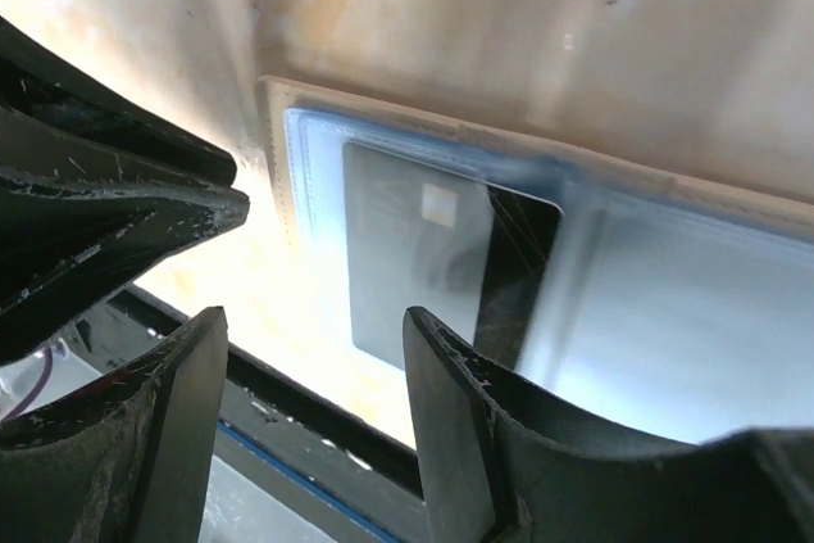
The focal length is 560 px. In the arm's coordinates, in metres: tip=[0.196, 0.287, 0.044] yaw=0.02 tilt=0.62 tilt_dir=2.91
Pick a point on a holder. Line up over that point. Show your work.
Holder: at (271, 134)
Going straight down, the gripper lands at: (376, 248)
Offset right in the image ≈ -0.038 m
Offset up in the image ≈ 0.027 m
Image right, in the arm's axes = (cos(yaw), sin(yaw)) = (cos(0.02), sin(0.02)) = (1.000, 0.020)
Image up, in the arm's axes = (-sin(yaw), cos(yaw)) = (-0.020, 1.000)
Move = offset right × image right + offset up × image up = -0.038 × (1.000, 0.020) + 0.027 × (-0.020, 1.000) = (-0.039, 0.026) m
Target = tip + move = (0.196, 0.287) + (-0.039, 0.026) = (0.157, 0.313) m
Distance to move = √((-0.039)² + 0.026²) = 0.047 m
Lined up before moving (within 0.02 m)? 0.047 ≥ 0.02, so no
